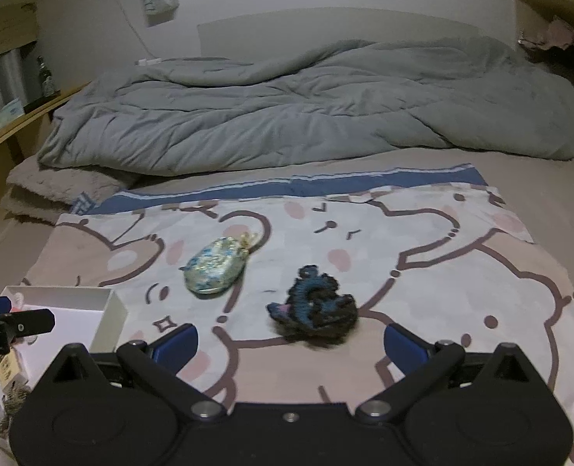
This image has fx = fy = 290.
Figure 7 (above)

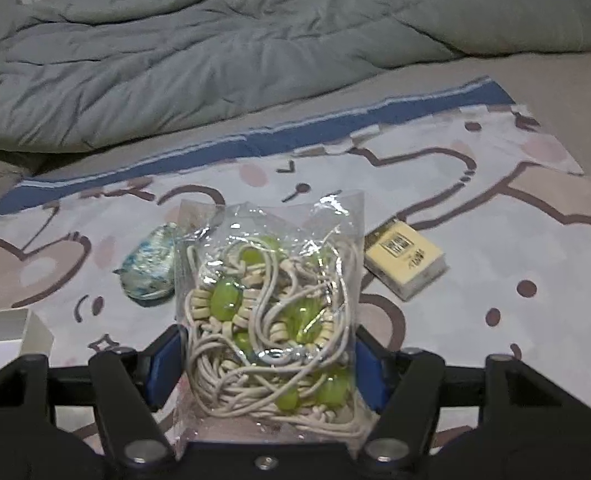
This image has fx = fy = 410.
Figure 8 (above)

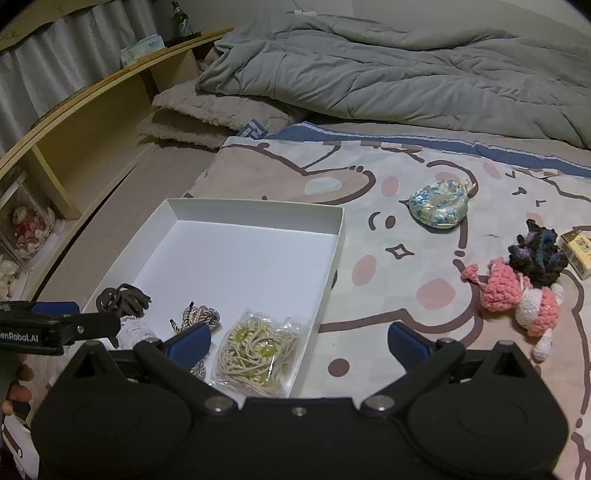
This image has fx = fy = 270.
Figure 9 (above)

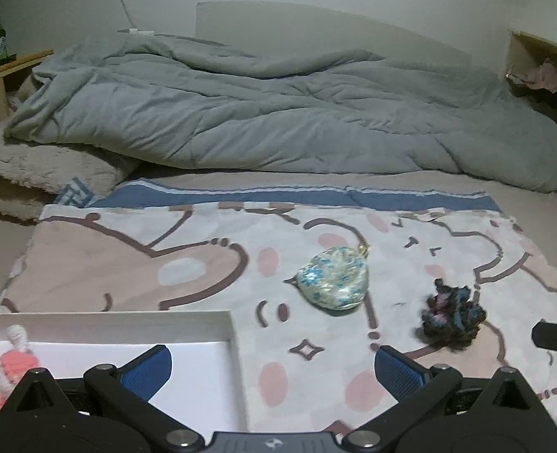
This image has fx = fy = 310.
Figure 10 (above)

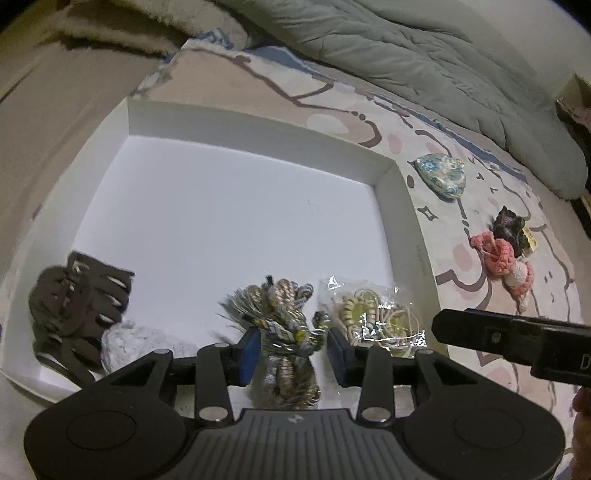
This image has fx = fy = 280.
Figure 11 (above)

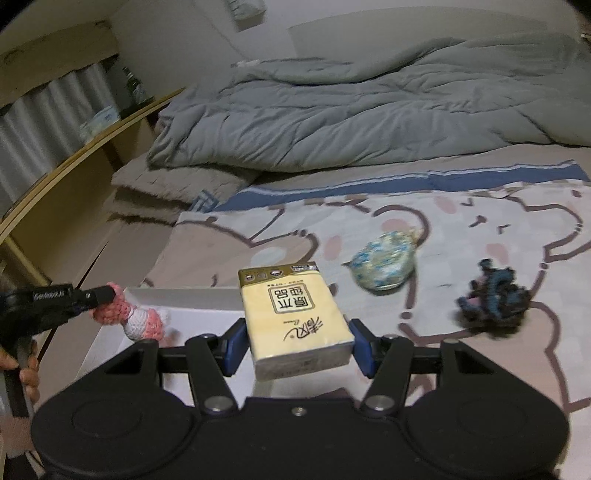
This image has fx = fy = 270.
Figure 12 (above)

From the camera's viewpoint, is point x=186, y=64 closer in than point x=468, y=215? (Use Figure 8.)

No.

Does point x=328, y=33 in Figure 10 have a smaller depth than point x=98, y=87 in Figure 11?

No.

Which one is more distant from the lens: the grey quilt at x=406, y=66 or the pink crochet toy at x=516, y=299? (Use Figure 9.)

The grey quilt.

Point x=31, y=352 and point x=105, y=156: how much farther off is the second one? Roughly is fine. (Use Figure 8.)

Approximately 34 cm.

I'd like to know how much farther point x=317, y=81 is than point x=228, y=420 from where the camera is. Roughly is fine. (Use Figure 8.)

Approximately 53 cm.

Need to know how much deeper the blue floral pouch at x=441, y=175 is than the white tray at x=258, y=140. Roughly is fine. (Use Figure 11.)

Approximately 9 cm.

